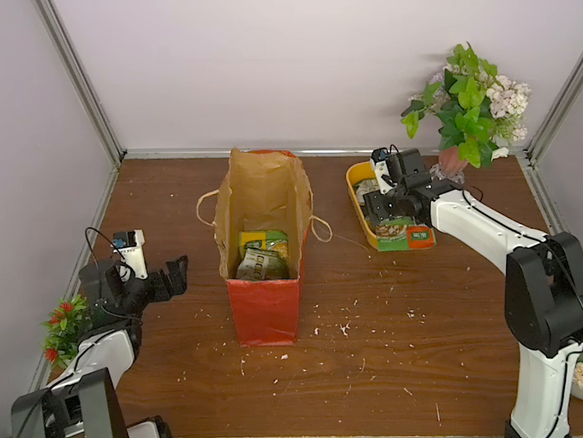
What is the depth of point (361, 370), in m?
0.86
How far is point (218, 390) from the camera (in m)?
0.84
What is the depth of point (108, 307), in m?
0.69
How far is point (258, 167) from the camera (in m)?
0.93
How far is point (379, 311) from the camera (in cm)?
93.8
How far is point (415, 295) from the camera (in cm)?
96.1
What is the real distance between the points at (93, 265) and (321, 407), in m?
0.48
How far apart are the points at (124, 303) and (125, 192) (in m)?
0.49
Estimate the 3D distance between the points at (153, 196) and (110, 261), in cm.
45.1
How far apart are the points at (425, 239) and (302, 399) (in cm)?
41.9
